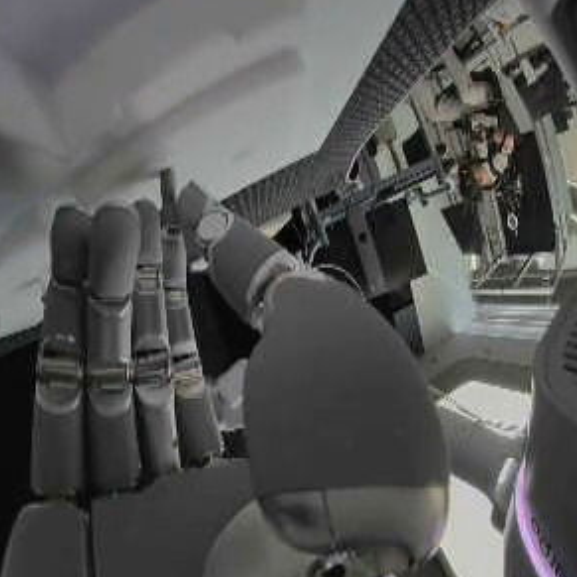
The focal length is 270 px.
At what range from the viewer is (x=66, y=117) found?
0.052 metres

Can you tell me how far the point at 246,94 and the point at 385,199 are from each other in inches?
47.96

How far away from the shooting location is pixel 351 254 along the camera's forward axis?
4.070 feet

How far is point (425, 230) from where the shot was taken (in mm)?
2785

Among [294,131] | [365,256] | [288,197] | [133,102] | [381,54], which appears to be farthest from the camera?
[365,256]

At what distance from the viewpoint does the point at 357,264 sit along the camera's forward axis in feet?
4.062

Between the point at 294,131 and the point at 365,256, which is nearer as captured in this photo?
the point at 294,131

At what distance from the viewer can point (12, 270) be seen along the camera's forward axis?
0.094 meters

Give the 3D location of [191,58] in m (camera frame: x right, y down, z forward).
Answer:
(-0.026, -0.056, 0.065)

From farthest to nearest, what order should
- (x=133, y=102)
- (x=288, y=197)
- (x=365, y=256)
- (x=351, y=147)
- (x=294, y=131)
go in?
(x=365, y=256), (x=288, y=197), (x=351, y=147), (x=294, y=131), (x=133, y=102)

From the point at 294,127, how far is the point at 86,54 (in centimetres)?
13.7

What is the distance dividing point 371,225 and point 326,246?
225mm

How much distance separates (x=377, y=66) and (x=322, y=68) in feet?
0.191

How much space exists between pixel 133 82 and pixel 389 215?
4.007 feet

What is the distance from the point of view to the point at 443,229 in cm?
273.7

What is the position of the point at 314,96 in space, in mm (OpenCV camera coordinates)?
(17, -83, 133)

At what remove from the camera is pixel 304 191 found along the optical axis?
0.440 m

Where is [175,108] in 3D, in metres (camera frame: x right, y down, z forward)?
(-0.038, -0.053, 0.082)

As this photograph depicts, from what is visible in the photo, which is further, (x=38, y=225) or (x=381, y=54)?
(x=381, y=54)

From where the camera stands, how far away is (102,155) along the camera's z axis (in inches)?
3.08

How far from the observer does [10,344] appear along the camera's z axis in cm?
22.3

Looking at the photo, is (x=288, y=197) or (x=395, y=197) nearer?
(x=288, y=197)

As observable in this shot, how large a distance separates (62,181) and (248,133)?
9.5cm
